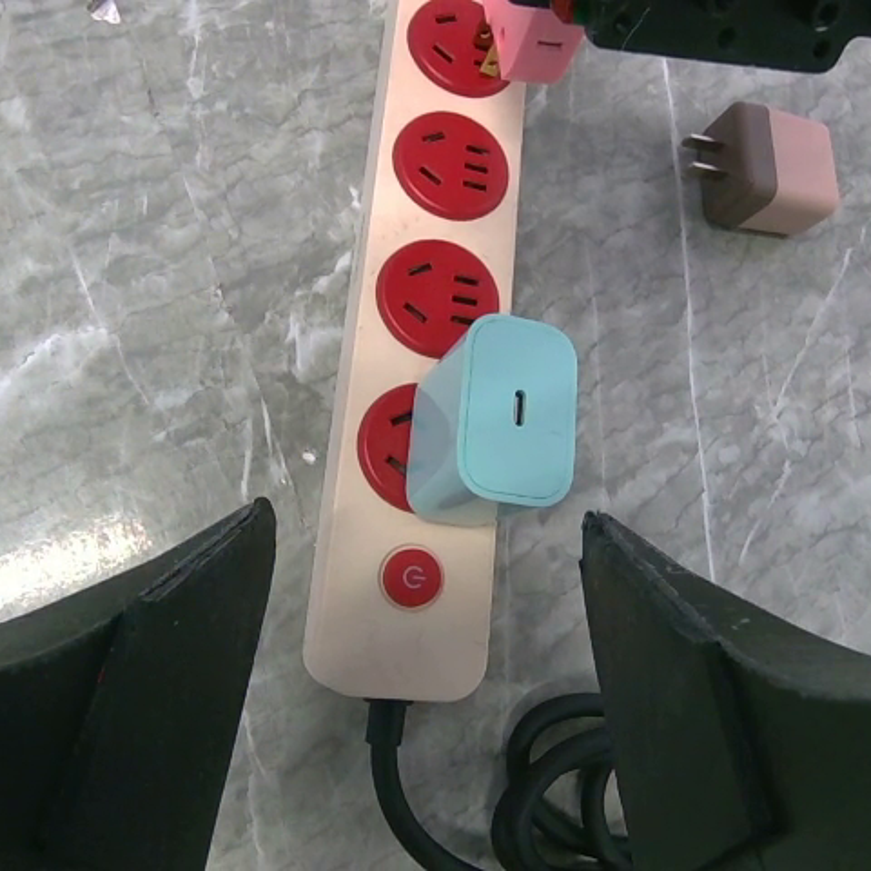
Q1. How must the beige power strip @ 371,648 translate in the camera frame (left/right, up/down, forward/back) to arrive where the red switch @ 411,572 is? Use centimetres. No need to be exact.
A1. right: 1 / up: 2 / forward: 0

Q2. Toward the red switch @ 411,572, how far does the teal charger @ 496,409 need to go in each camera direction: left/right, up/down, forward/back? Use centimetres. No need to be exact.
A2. left: 2 / down: 4 / forward: 3

